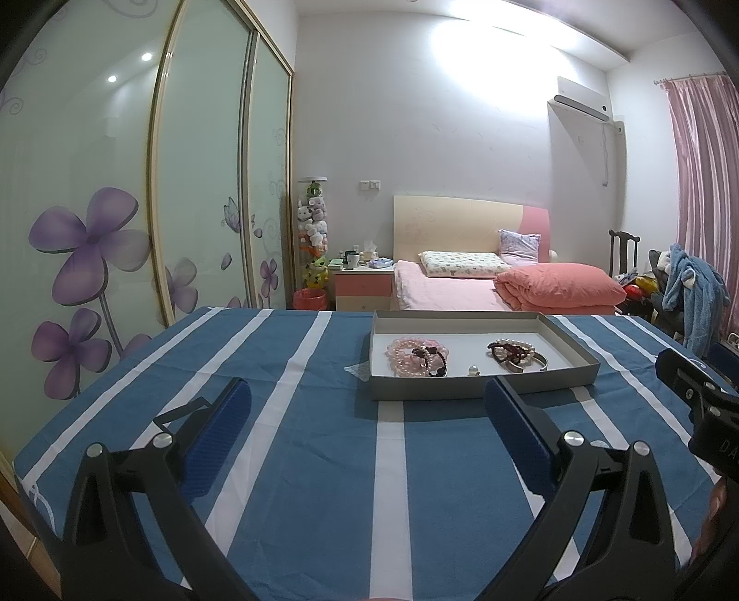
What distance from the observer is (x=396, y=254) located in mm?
2345

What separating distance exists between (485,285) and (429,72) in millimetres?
1945

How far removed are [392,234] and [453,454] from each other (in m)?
2.263

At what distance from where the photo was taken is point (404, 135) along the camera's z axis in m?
2.100

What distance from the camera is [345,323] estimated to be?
1.731 ft

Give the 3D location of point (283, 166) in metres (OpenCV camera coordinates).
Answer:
(-0.699, -1.105, 2.067)

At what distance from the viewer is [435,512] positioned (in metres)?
0.172

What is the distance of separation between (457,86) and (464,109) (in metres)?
0.241

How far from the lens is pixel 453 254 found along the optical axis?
2.220m

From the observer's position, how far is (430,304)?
58.30 inches

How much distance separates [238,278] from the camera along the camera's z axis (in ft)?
4.948

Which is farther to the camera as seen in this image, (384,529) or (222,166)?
(222,166)

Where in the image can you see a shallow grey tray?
[481, 386]

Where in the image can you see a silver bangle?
(517, 354)

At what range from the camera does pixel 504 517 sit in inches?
6.19

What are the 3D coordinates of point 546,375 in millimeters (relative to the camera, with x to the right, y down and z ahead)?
(219, 91, 293)

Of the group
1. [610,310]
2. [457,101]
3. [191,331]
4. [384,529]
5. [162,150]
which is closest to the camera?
[384,529]

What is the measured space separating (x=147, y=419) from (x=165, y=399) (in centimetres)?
4.2

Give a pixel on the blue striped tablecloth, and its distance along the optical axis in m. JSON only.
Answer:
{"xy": [324, 463], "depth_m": 0.225}

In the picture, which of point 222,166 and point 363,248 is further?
point 363,248
